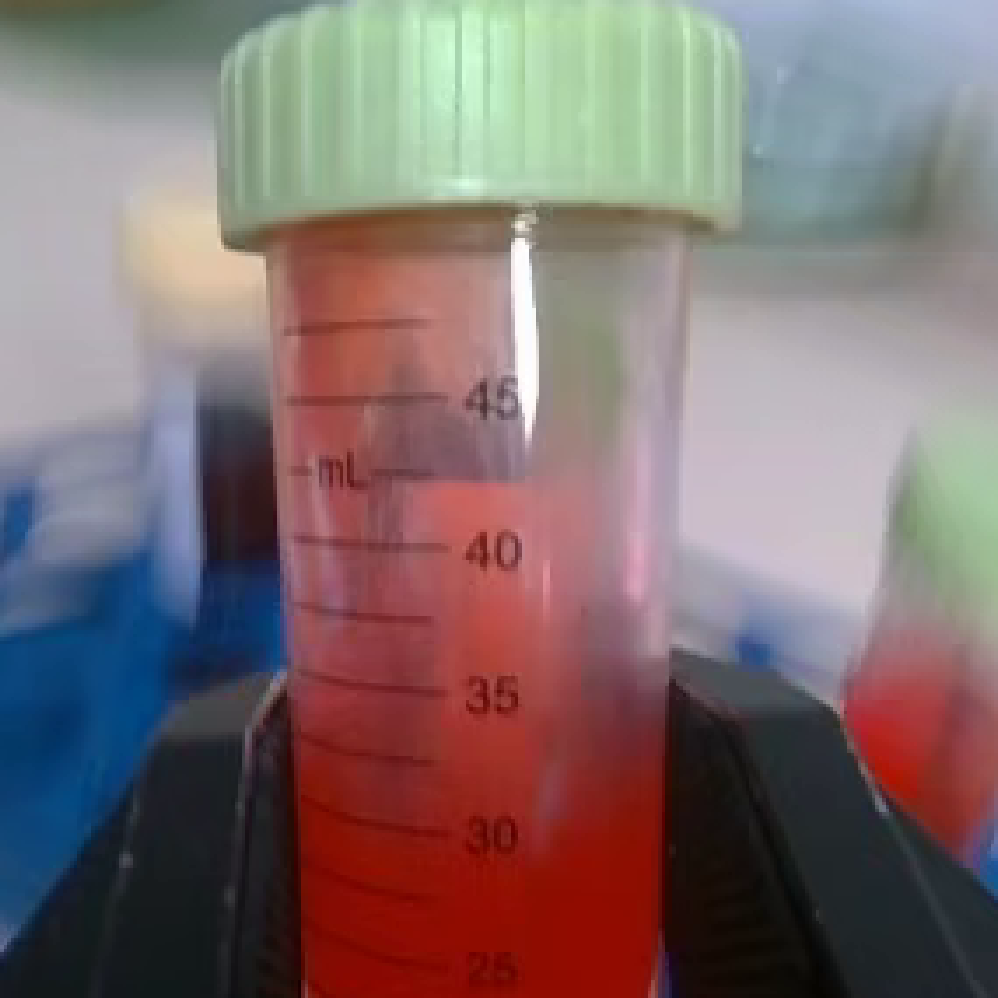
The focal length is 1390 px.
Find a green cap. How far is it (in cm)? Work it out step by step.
Position in the image: (414, 96)
Endpoints: (220, 123), (741, 100)
Size in pixels = sqrt((741 - 220)^2 + (123 - 100)^2) = 522 px
Real size ≈ 3.1 cm
Depth = focal length * real size / size in pixels = 1390 * 3.1 / 522 = 8.3 cm
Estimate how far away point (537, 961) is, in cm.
9.3
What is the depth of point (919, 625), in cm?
21.0
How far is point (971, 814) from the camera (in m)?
0.226
